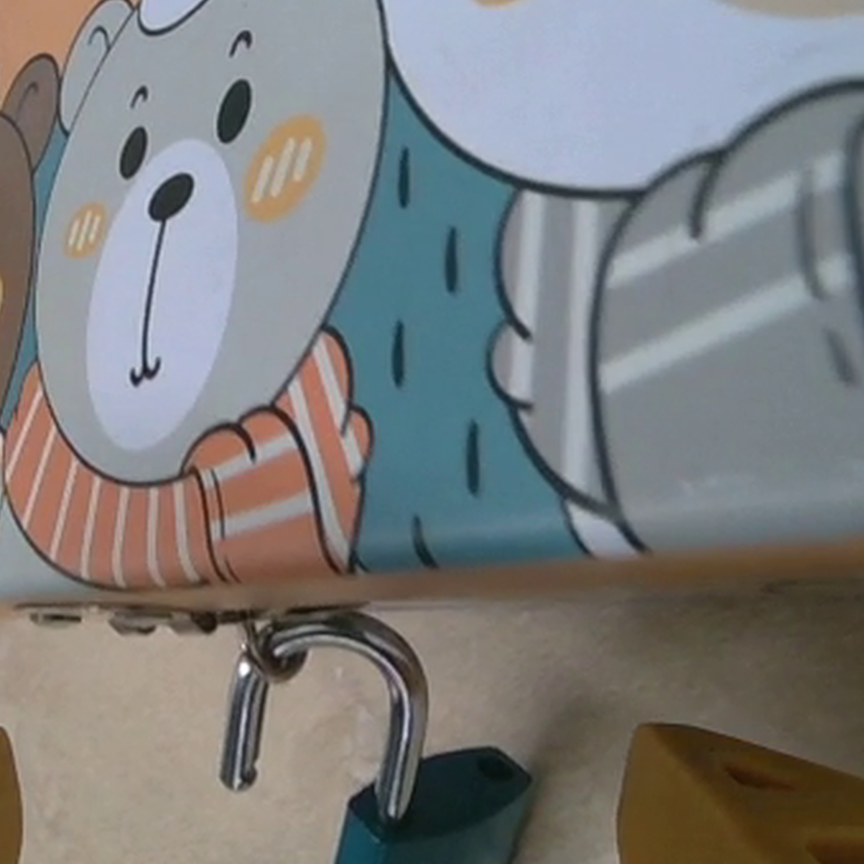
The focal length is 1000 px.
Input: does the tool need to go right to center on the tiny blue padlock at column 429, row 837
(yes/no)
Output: Yes.
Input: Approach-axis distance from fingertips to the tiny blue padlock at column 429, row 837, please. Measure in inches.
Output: 0.4in.
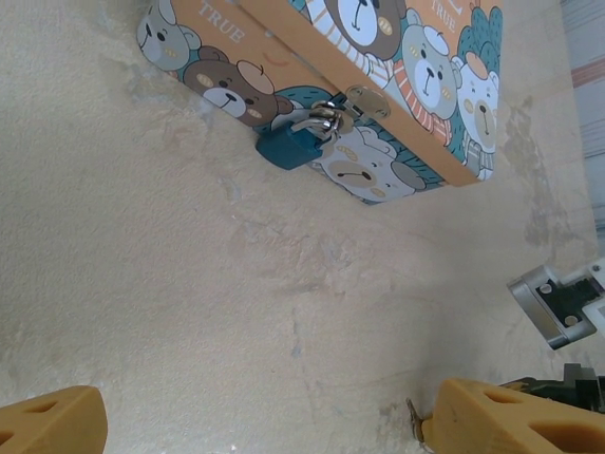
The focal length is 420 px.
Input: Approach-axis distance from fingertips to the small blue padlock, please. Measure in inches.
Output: 5.3in.
